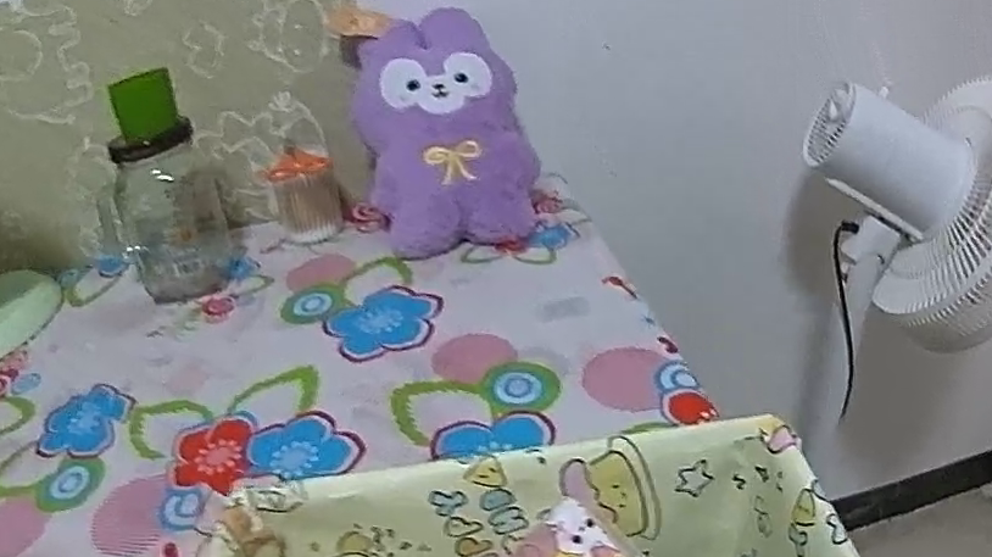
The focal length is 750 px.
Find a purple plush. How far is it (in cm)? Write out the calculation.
Location: (433, 107)
Endpoints: (369, 147), (516, 116)
Apparent span = sqrt((516 - 369)^2 + (147 - 116)^2) = 150 px
Actual span: about 12.2 cm
Distance from the camera = focal length * actual span / apparent span = 750 * 12.2 / 150 = 61.0 cm
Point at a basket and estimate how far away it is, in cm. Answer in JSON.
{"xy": [724, 503], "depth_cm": 25.7}
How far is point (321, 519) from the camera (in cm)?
24.9
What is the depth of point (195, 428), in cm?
44.4
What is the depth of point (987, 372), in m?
1.001
